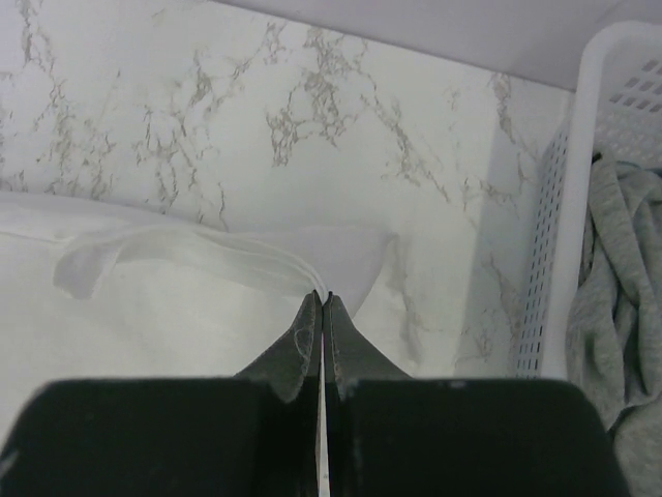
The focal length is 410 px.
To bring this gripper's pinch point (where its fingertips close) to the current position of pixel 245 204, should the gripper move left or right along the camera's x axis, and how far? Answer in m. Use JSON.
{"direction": "left", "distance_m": 0.064}

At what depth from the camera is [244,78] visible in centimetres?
34.4

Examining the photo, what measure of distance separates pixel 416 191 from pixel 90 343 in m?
0.278

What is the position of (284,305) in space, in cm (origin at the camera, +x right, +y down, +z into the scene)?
(-3.4, 4.3, 31.0)

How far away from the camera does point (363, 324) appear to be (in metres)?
0.307

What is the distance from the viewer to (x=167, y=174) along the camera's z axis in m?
0.322

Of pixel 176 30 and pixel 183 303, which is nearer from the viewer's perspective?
pixel 183 303

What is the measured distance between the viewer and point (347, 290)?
0.307 meters

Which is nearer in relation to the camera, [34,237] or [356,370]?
[356,370]

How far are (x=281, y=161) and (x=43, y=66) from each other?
8.50 inches

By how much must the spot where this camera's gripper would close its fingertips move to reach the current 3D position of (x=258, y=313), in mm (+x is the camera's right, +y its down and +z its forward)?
(-53, 28, 162)

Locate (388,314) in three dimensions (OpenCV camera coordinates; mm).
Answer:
(45, 50, 310)

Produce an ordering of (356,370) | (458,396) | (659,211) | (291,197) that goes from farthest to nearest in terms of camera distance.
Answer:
(291,197) → (659,211) → (356,370) → (458,396)

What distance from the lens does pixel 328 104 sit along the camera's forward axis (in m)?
0.344

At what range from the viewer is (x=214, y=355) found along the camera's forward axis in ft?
0.996

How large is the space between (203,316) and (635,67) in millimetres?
348

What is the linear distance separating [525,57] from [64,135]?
1.271ft

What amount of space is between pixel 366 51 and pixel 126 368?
32.6 centimetres

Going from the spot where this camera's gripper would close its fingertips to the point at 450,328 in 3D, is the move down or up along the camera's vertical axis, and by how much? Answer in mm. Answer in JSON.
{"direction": "down", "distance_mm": 40}

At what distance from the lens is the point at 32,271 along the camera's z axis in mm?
305

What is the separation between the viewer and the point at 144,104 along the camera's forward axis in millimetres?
334

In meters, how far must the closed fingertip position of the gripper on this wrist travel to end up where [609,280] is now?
0.155

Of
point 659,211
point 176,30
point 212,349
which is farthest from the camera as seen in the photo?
point 176,30

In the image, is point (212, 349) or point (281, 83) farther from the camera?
point (281, 83)

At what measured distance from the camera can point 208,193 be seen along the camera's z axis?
1.054 ft

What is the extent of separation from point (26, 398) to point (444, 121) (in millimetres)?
386

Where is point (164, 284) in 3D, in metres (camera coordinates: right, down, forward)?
(-0.127, 0.027, 0.313)
